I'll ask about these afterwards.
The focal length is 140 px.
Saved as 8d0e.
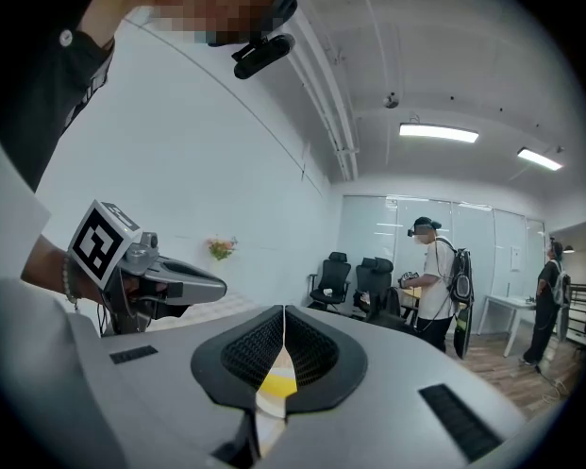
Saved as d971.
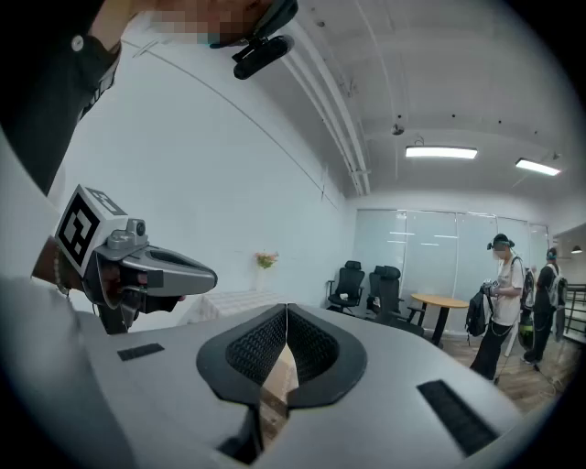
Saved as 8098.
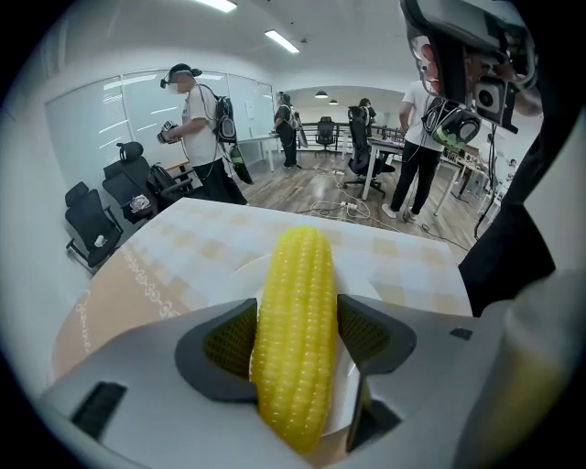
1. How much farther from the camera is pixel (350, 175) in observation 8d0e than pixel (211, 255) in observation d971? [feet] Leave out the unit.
5.9
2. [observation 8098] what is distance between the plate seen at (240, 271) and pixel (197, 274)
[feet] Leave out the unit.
0.2
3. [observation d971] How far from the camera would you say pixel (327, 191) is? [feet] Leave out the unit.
7.1
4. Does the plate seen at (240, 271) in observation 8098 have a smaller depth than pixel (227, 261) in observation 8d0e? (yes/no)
yes
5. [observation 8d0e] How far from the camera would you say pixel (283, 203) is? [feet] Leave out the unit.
4.8
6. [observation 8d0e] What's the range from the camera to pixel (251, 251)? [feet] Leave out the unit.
3.8
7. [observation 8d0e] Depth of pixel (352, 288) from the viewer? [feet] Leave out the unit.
7.9
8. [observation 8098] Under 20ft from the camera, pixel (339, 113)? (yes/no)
yes
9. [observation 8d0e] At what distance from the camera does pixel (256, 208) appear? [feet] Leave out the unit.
3.8
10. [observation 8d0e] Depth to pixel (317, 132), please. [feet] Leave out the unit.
6.8
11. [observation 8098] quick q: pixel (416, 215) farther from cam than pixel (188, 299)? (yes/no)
yes
